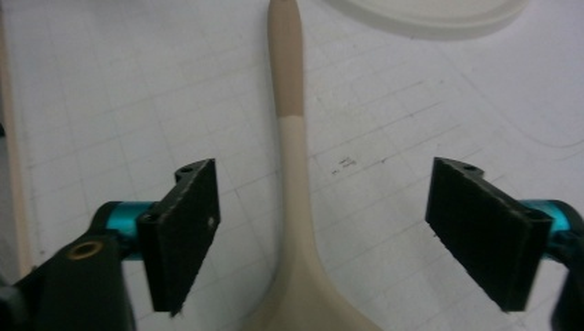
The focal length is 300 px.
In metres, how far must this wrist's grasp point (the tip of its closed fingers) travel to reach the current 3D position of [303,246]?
0.050

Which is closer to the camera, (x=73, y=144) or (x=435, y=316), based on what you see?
(x=435, y=316)

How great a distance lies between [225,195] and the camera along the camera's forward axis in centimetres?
15.9

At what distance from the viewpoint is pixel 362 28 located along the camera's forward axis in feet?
0.740

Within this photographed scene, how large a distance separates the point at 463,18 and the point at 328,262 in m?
0.204

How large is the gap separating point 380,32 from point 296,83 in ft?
0.279

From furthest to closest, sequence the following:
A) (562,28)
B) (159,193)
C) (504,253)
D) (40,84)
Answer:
(562,28) > (40,84) > (159,193) > (504,253)

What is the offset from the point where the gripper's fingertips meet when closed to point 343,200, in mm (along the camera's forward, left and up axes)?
(49, -19, -13)

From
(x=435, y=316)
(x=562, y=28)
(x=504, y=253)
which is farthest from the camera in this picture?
(x=562, y=28)

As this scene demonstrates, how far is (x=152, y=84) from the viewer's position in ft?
0.624

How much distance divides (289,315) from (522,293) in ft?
0.311

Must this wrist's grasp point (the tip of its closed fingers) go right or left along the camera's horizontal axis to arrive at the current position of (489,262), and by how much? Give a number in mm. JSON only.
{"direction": "right", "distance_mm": 39}

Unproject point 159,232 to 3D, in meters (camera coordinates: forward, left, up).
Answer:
(0.066, 0.029, -0.015)

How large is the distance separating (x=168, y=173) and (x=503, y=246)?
0.151 m

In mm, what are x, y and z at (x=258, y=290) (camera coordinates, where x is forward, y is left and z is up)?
(139, 16, -58)

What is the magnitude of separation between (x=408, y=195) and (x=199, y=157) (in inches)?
4.66

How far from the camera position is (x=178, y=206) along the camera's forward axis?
7.5 cm

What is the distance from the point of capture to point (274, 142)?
0.176 metres

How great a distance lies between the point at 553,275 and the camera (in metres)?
0.149

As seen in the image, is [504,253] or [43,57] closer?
[504,253]

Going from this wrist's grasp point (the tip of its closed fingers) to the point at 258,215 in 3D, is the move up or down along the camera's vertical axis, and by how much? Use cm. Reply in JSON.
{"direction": "down", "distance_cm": 2.0}

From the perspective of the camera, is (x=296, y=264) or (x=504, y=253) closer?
(x=504, y=253)

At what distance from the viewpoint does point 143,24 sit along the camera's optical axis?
21.5 centimetres

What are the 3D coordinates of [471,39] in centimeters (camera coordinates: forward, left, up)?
(22.7, -13.8, 9.6)

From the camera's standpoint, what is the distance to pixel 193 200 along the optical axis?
85 mm

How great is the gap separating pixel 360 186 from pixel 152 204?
114 millimetres

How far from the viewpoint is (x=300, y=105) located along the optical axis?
188 millimetres
